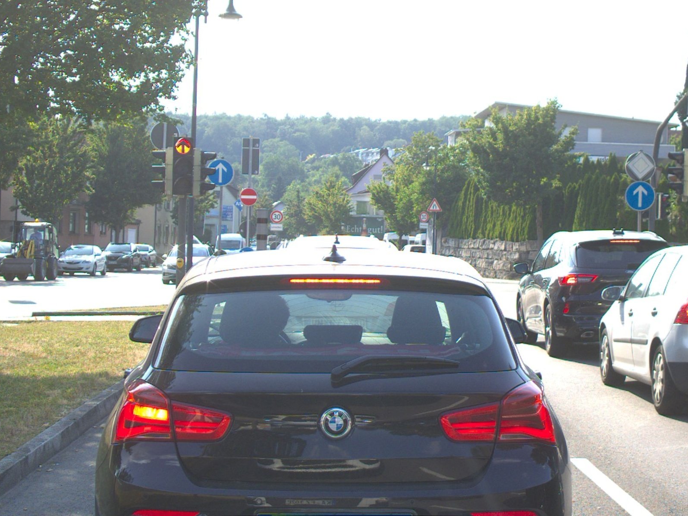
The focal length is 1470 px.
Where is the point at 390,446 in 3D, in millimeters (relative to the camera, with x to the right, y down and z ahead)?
(155, 622, 4900)

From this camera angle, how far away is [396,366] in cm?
532

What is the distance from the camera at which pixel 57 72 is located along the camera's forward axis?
63.0 ft

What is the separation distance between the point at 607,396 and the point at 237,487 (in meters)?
10.0

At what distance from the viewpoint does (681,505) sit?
8.54 m

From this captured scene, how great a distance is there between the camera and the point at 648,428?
39.0 ft

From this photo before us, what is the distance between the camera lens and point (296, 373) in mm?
4990

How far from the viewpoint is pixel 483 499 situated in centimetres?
482

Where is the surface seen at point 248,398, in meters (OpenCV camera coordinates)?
(-0.32, 0.47, 4.92)

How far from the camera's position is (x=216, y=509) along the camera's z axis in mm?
4864

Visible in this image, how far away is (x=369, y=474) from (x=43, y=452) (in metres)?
5.18

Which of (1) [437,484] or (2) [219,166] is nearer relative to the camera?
(1) [437,484]

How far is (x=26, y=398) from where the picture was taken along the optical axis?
41.1 ft

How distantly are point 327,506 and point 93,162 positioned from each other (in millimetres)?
73572

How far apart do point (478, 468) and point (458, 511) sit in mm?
184

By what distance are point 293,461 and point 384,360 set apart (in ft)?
2.20

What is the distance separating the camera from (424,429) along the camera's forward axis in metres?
4.87

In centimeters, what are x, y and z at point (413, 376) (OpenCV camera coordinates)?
(23, 40, 498)

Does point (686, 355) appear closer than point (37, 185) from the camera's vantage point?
Yes

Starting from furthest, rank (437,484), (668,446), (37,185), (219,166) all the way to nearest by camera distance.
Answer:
(37,185) → (219,166) → (668,446) → (437,484)

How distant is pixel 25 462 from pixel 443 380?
4740 millimetres

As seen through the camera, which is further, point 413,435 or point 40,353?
point 40,353

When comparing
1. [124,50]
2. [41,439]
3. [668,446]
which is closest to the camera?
[41,439]
